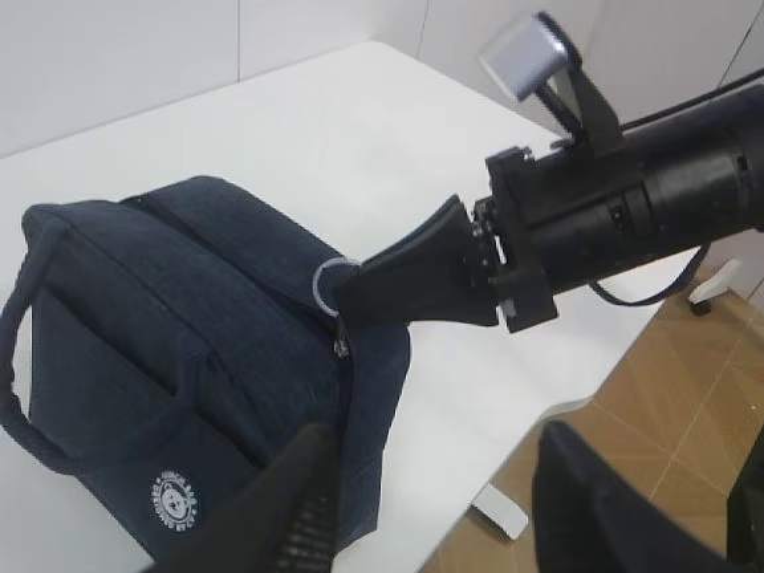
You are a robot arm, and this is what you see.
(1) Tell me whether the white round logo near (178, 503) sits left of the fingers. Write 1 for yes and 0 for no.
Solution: 1
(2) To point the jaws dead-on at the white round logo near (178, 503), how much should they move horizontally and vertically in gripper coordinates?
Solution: 5.3 inches to the left / 6.2 inches down
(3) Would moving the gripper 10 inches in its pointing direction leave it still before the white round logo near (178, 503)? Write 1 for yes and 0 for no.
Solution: 0
